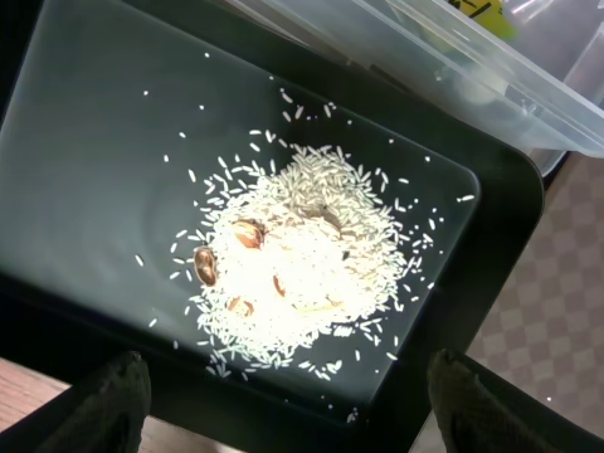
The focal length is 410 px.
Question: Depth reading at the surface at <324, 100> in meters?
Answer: 0.213 meters.

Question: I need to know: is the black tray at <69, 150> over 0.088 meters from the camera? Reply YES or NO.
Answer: YES.

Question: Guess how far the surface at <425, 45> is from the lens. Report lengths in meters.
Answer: 0.142 meters.

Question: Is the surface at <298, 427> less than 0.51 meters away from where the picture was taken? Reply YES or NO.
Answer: YES.

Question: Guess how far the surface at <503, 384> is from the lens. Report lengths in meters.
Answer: 0.074 meters.

